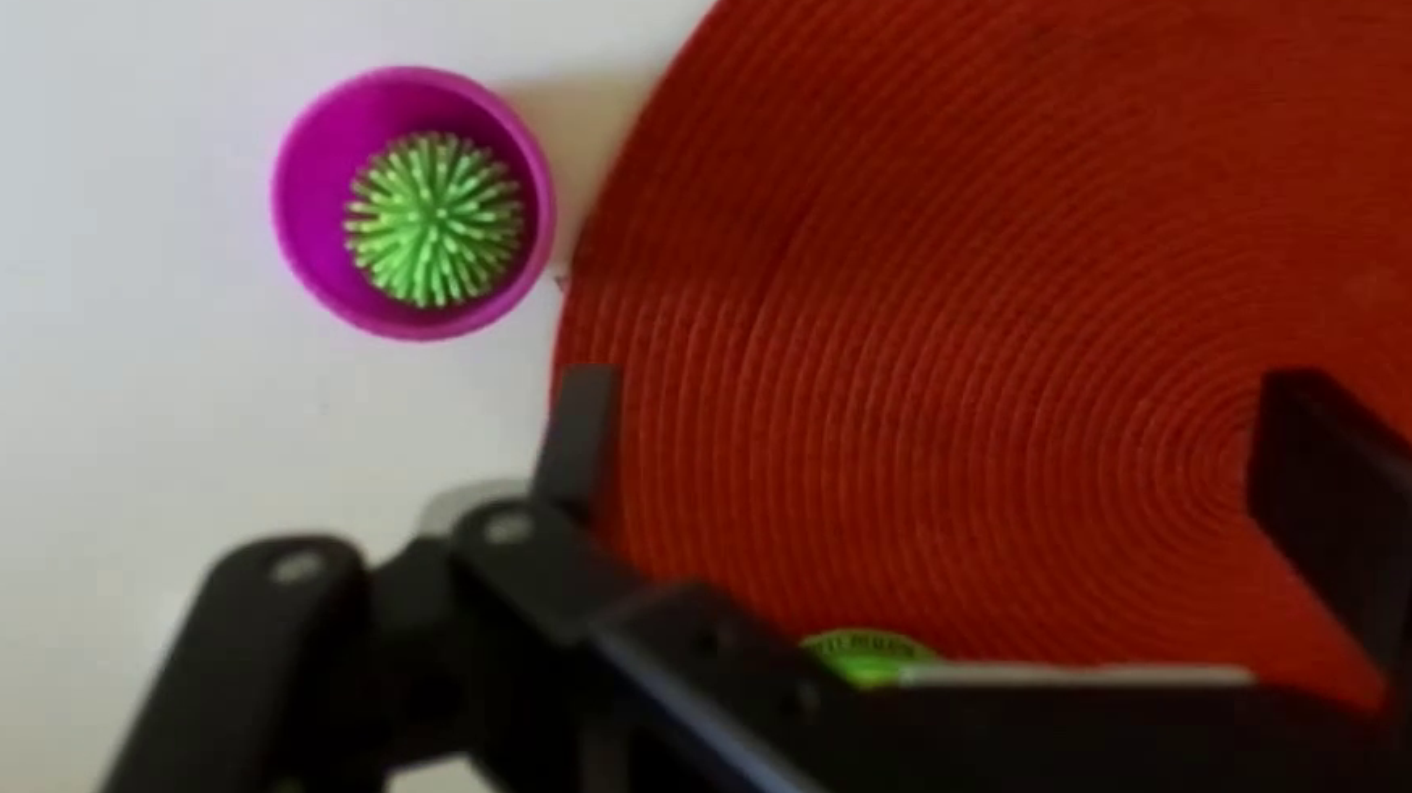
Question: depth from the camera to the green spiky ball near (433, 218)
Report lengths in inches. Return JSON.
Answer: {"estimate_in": 10.2}

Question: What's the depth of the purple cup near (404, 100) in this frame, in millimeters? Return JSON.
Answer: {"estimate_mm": 259}

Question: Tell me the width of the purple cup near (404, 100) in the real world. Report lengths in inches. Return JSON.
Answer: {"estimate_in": 2.3}

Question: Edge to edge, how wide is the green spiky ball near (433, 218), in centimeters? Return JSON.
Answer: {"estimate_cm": 3.8}

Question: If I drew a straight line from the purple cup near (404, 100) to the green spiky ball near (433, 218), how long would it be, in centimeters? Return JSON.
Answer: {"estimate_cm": 2.7}

